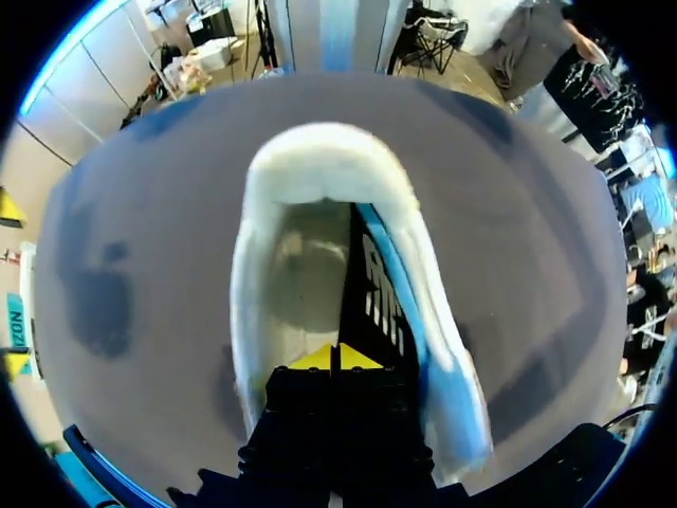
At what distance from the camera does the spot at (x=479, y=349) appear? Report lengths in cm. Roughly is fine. 16
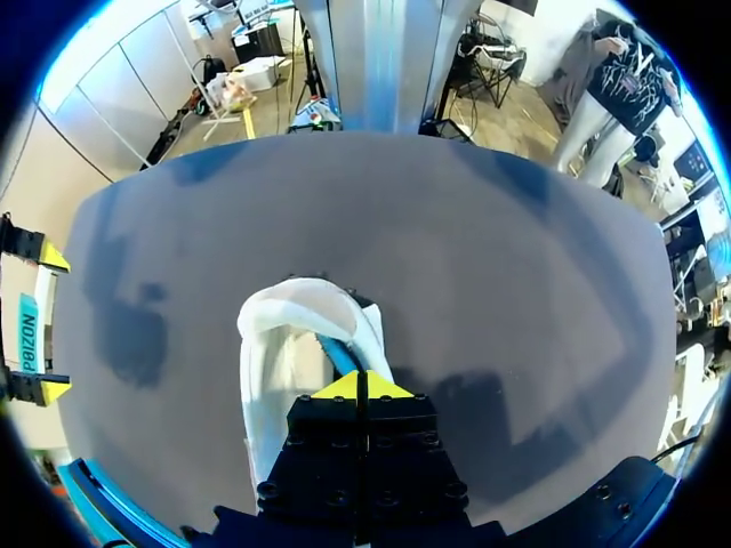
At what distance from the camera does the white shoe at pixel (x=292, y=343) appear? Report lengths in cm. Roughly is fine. 12
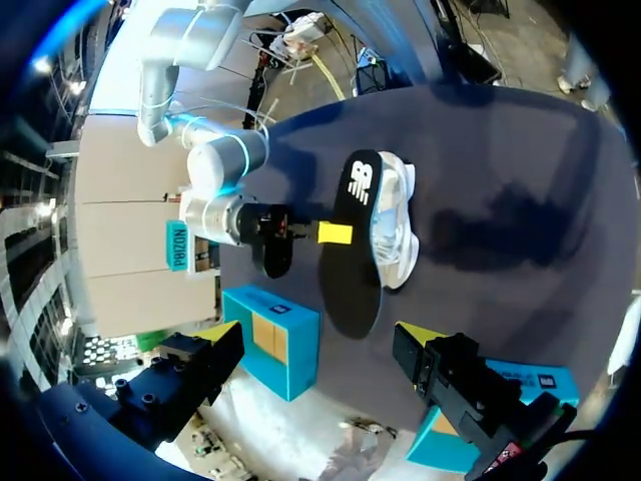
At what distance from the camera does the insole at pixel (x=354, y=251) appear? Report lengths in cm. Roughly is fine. 26
